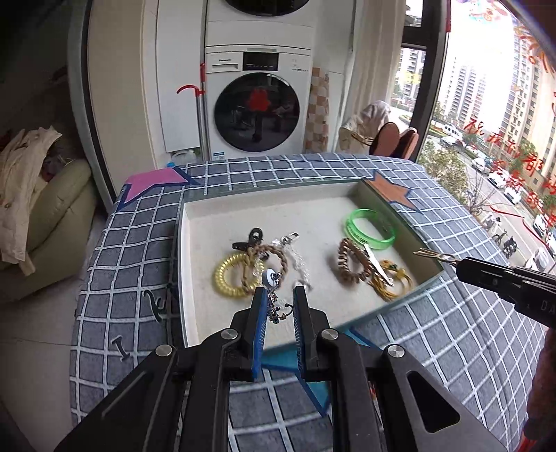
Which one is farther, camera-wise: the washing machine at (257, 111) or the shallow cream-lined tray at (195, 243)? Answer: washing machine
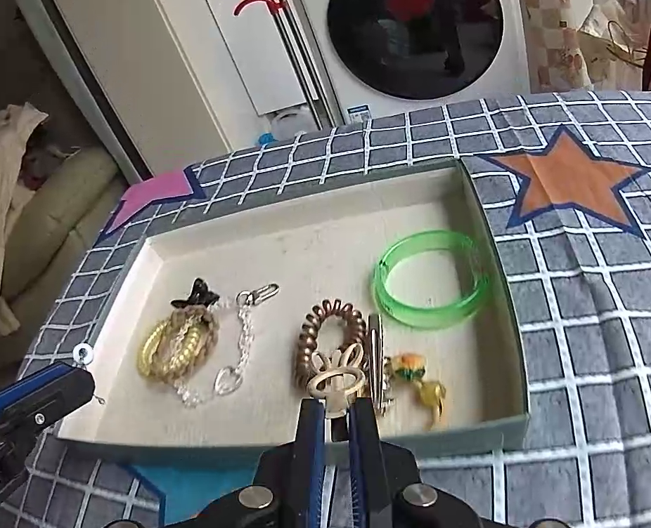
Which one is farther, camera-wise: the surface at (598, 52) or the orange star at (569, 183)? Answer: surface at (598, 52)
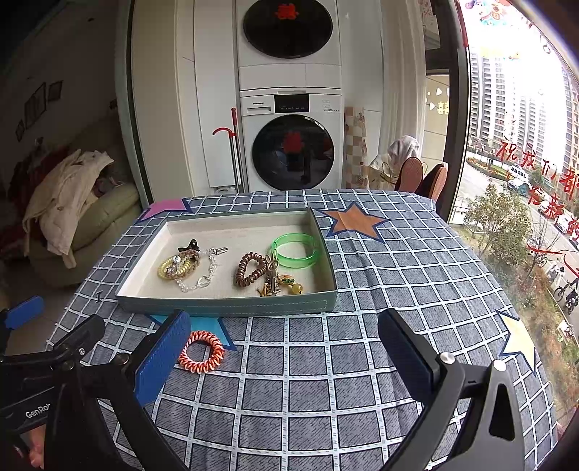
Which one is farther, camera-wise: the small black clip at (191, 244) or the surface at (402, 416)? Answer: small black clip at (191, 244)
